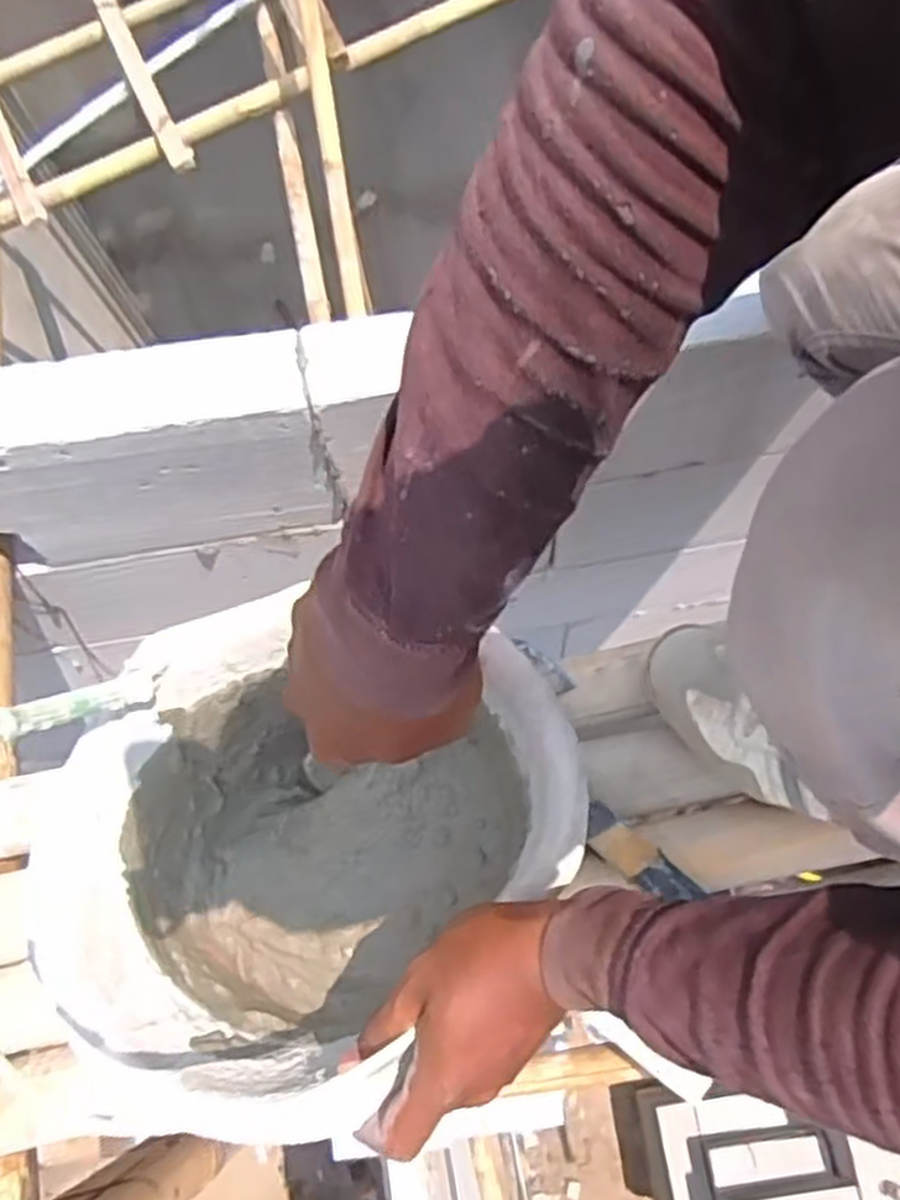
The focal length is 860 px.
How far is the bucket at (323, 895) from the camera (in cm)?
52.1
